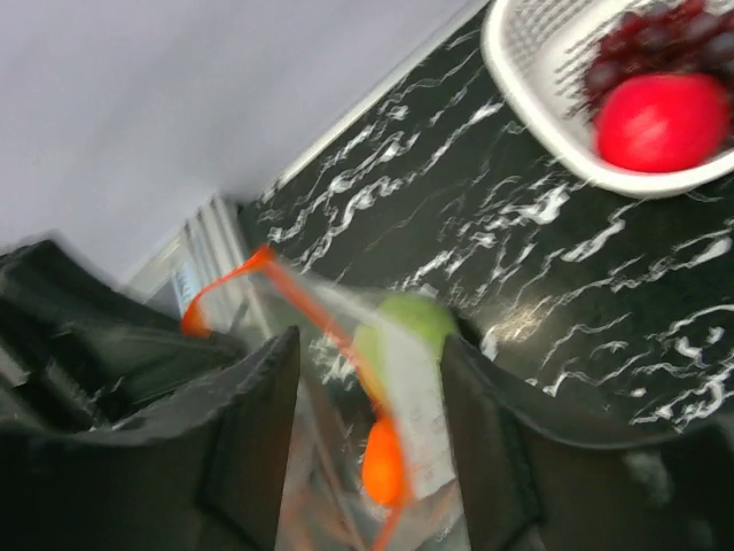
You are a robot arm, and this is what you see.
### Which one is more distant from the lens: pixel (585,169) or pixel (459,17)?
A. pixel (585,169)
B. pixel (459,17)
B

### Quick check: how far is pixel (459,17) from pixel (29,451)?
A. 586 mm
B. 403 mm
A

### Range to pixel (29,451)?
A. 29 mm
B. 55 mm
B

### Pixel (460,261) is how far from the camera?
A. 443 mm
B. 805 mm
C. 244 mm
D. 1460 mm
A

